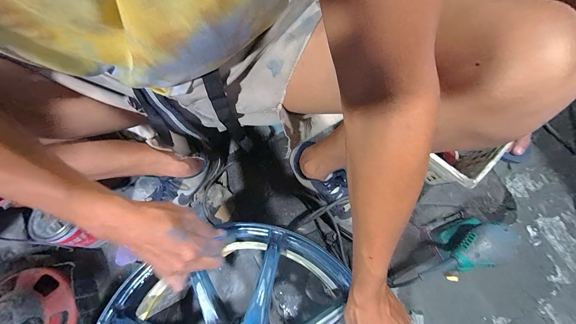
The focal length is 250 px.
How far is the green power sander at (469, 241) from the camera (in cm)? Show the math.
Edges: (432, 243), (519, 238)
Actual size ≈ 17.5 cm
Size in pixels = √((519 − 432)² + (243 − 238)²) = 87 px
Depth = focal length × actual size ÷ size in pixels = 250 × 17.5 ÷ 87 = 50.3 cm
